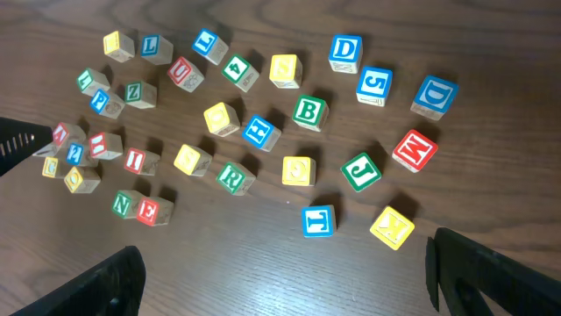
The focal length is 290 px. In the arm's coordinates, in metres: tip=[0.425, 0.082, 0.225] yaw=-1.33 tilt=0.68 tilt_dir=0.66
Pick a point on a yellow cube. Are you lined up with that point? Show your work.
Yellow cube: pixel (392, 227)
Spot straight below the gripper: (344, 226)
Error right in the picture ≈ 0.048 m
Error up in the picture ≈ 0.001 m
Picture right, in the arm's axes = (cos(yaw), sin(yaw)) = (cos(-1.33), sin(-1.33)) = (0.238, -0.971)
Picture up, in the arm's axes = (-sin(yaw), cos(yaw)) = (0.971, 0.238)
Move = error right * picture right + error up * picture up = 0.048 * (0.238, -0.971) + 0.001 * (0.971, 0.238) = (0.012, -0.046) m
Target = tip + move = (0.425, 0.082) + (0.012, -0.046) = (0.437, 0.036) m
Length of the move = sqrt(0.012^2 + (-0.046)^2) = 0.048 m
Lined up (within 0.02 m)? 0.048 >= 0.02, so no
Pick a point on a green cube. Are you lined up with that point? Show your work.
Green cube: pixel (310, 114)
Spot straight below the gripper: (344, 226)
Error right in the picture ≈ -0.027 m
Error up in the picture ≈ 0.119 m
Picture right, in the arm's axes = (cos(yaw), sin(yaw)) = (cos(-1.33), sin(-1.33)) = (0.238, -0.971)
Picture up, in the arm's axes = (-sin(yaw), cos(yaw)) = (0.971, 0.238)
Move = error right * picture right + error up * picture up = -0.027 * (0.238, -0.971) + 0.119 * (0.971, 0.238) = (0.109, 0.055) m
Target = tip + move = (0.425, 0.082) + (0.109, 0.055) = (0.534, 0.137) m
Length of the move = sqrt(0.109^2 + 0.055^2) = 0.122 m
Lined up (within 0.02 m)? 0.122 >= 0.02, so no
